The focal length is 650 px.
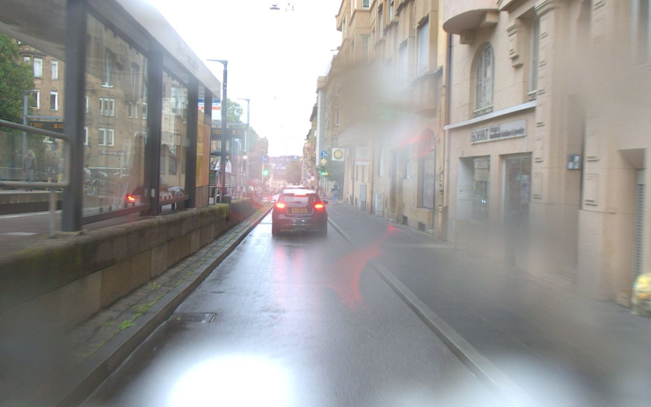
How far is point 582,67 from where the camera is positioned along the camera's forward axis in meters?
10.4

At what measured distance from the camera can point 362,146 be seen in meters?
43.1

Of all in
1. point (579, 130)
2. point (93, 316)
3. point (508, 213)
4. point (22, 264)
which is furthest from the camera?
point (508, 213)

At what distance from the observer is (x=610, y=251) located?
29.3 feet

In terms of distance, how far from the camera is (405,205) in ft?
84.6

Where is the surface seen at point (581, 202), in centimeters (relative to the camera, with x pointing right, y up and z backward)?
(405, 2, -1039)

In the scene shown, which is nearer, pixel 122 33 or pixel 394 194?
pixel 122 33

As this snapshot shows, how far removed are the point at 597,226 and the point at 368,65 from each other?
1244 inches

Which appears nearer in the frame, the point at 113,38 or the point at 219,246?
the point at 113,38

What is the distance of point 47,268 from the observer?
4919mm

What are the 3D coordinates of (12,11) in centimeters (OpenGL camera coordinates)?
(-356, 208, -729)

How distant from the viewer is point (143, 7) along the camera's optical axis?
7.89 m

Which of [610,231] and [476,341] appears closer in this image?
[476,341]

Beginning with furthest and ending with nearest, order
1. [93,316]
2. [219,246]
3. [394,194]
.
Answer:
[394,194]
[219,246]
[93,316]

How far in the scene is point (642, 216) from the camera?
28.8 feet

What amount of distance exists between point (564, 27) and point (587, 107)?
4.75ft

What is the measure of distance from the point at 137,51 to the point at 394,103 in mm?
20198

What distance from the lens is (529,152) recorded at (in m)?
12.4

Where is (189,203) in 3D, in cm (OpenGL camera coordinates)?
(-278, 0, -1329)

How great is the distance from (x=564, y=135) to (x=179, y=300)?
6.79 metres

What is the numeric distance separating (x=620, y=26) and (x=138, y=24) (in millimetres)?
6350

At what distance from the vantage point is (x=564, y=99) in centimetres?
1087

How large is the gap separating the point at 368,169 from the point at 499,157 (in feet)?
83.2
